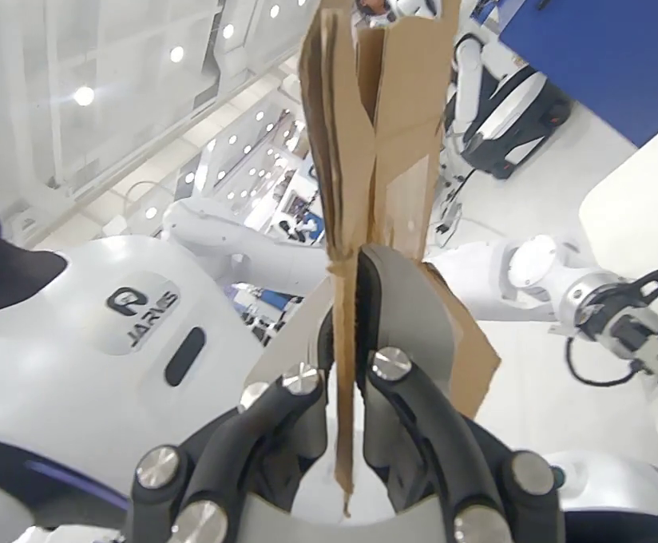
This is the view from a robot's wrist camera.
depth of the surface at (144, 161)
525.7 cm
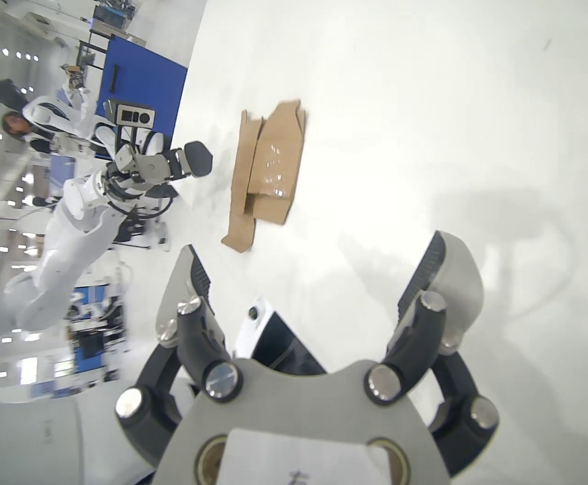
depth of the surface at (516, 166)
14.9 cm
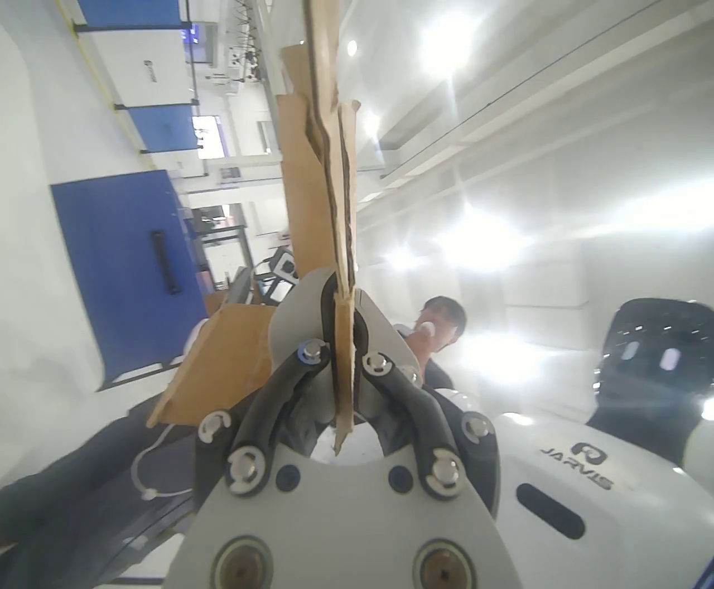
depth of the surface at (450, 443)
6.6 cm
